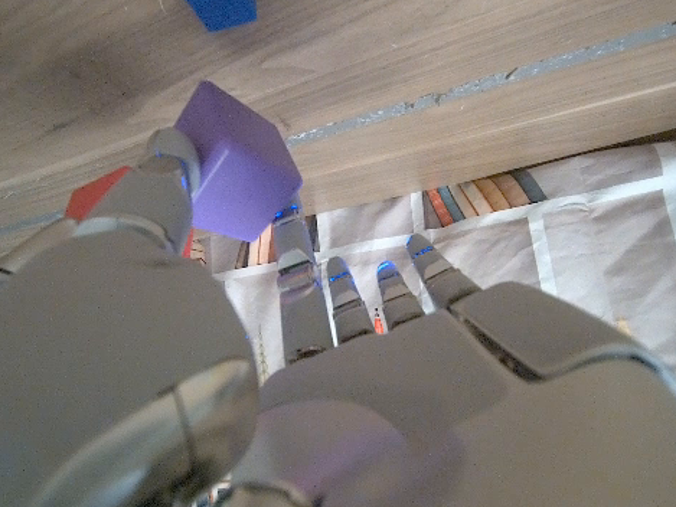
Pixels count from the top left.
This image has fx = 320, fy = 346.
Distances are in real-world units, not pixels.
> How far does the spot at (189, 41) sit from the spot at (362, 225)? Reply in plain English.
Measured in 3D, the distance from the spot at (362, 225) to the spot at (189, 41) is 40.3 centimetres.
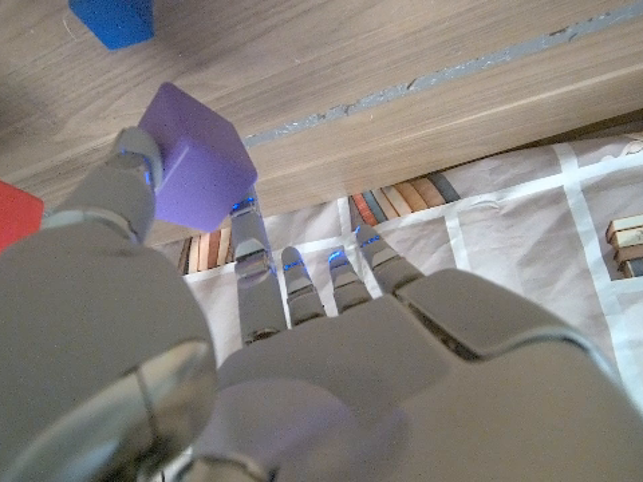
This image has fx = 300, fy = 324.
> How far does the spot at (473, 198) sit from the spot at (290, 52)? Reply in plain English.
Measured in 3D, the distance from the spot at (290, 52) to the spot at (473, 198) is 37.4 centimetres.
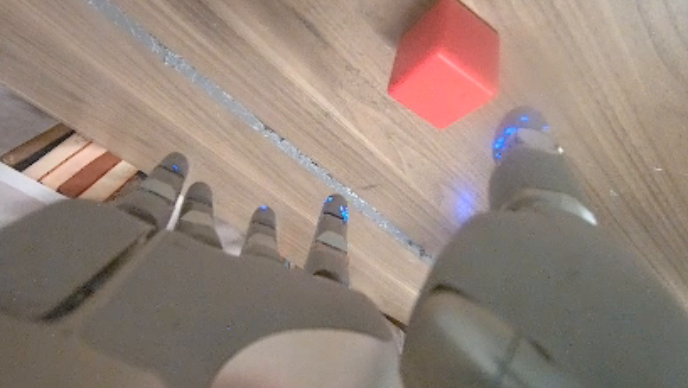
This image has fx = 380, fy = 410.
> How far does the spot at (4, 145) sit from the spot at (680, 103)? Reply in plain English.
Measured in 3D, the distance from the spot at (680, 103) to the spot at (4, 145) is 59.2 centimetres.
